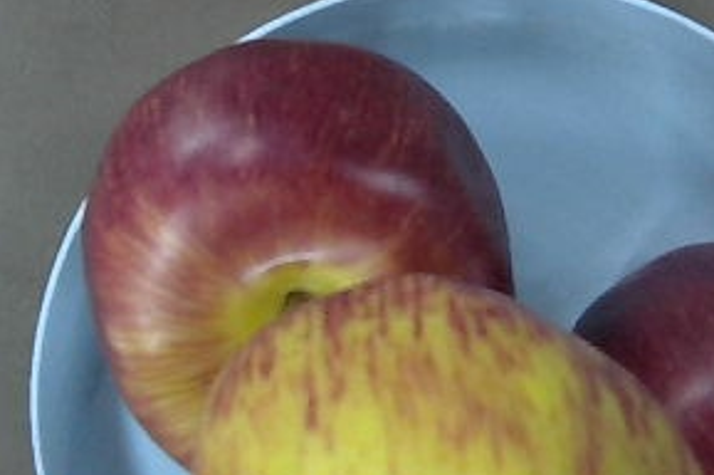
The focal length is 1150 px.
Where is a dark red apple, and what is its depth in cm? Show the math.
Pixel: (290, 169)
Endpoints: (95, 313), (461, 118)
Span in the image = √((461 - 95)² + (313 - 118)²) = 415 px
Real span ≈ 6.8 cm
Distance = focal length · real span / span in the image = 1150 · 6.8 / 415 = 18.8 cm
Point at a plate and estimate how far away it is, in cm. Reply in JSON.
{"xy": [636, 137], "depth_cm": 23.9}
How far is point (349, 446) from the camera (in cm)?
10.5
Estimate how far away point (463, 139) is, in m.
0.193
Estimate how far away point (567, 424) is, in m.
0.107
